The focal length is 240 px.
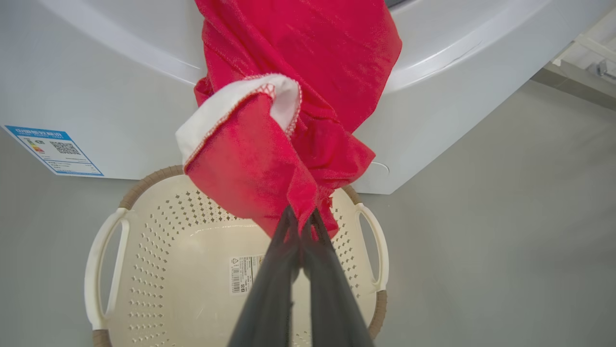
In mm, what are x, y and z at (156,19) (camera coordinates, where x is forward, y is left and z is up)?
(191, 123, 123)

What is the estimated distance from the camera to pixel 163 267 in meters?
0.33

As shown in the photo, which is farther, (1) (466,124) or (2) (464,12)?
(1) (466,124)

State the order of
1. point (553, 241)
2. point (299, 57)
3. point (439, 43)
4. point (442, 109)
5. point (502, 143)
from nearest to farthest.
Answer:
point (299, 57) → point (439, 43) → point (442, 109) → point (553, 241) → point (502, 143)

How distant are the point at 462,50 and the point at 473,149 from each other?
56.4 centimetres

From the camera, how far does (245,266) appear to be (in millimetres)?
369

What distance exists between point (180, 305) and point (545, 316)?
2.219ft

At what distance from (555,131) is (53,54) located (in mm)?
1348

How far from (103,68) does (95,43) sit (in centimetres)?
2.4

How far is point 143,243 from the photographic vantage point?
279 mm

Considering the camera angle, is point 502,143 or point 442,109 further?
point 502,143

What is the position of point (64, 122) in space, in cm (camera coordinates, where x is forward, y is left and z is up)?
(25.2, 26.7, 5.0)

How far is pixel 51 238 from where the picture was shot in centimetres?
32.0

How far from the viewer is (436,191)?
552 mm

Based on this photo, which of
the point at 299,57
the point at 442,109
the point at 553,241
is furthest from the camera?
the point at 553,241

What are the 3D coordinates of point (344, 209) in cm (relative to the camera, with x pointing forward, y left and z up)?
(33.7, -5.6, -6.0)

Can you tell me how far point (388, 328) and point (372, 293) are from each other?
6.01 inches

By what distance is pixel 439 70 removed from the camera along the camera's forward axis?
23.8 cm

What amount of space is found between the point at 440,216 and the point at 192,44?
0.55 meters

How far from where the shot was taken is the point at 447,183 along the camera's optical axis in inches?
22.59

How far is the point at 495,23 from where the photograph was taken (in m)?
0.20

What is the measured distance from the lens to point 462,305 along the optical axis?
41.8cm

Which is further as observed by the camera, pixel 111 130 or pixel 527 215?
pixel 527 215
